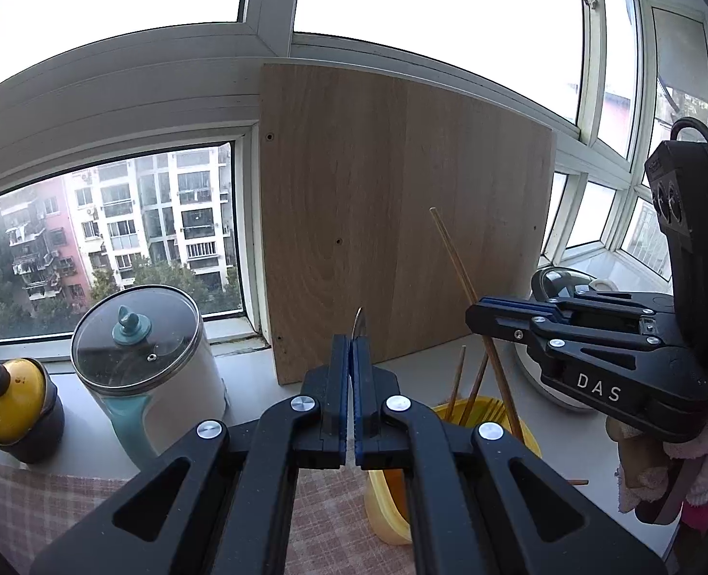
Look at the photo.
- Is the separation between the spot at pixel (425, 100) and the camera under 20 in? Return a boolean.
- true
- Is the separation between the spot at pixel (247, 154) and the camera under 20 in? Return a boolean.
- true
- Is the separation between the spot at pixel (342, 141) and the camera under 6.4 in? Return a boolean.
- false
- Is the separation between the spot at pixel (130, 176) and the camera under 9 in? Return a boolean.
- false
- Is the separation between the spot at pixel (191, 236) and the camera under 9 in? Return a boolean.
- false
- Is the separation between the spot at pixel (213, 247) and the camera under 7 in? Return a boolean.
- false
